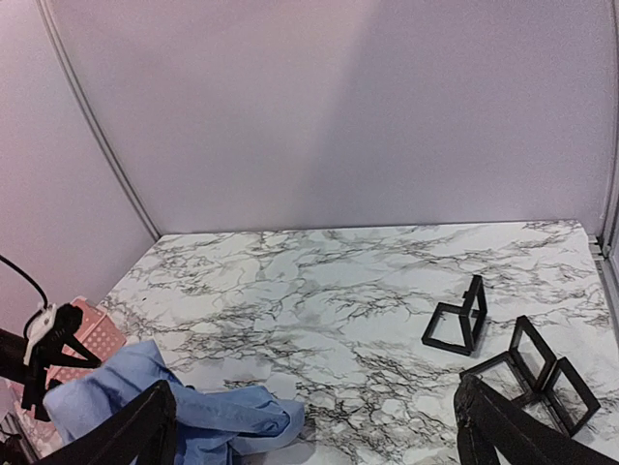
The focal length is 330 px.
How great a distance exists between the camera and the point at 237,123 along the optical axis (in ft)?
2.08

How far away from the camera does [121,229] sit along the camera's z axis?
90.6 centimetres

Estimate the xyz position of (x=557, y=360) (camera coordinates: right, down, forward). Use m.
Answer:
(0.244, 0.128, 0.245)

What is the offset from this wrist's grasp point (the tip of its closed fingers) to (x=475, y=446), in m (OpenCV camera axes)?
(0.048, 0.012, -0.017)

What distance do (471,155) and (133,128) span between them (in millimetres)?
792

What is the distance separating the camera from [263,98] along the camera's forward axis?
0.58 m

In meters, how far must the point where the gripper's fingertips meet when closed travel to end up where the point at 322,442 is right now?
0.31

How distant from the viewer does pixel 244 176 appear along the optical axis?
71.7cm

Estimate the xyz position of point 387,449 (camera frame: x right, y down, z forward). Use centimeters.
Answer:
(8.5, 24.3, 30.5)

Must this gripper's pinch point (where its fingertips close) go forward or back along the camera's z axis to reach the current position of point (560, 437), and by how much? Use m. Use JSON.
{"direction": "back", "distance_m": 0.043}

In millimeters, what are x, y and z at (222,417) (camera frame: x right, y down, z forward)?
(-80, 168, 259)

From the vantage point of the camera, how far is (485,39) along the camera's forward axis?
14.64 inches

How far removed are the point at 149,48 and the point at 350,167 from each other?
51.0 centimetres

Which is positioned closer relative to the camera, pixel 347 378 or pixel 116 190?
pixel 347 378

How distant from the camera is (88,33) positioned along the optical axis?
23.96 inches

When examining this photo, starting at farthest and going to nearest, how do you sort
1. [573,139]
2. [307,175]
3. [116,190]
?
[116,190]
[307,175]
[573,139]

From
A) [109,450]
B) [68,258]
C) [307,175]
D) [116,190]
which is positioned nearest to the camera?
[109,450]

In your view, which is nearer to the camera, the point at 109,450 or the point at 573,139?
the point at 109,450

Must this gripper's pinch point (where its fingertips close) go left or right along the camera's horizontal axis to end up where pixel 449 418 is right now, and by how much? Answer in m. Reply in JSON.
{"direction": "right", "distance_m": 0.155}

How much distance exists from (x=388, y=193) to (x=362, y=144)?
106mm

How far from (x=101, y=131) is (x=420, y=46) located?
0.88 meters

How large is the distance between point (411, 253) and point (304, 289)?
200 millimetres

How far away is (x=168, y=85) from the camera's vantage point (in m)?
0.63

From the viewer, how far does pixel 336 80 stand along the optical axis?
506mm

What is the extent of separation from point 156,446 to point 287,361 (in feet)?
1.31

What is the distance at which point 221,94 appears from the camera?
1.979 ft

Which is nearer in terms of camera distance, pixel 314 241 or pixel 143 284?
pixel 314 241
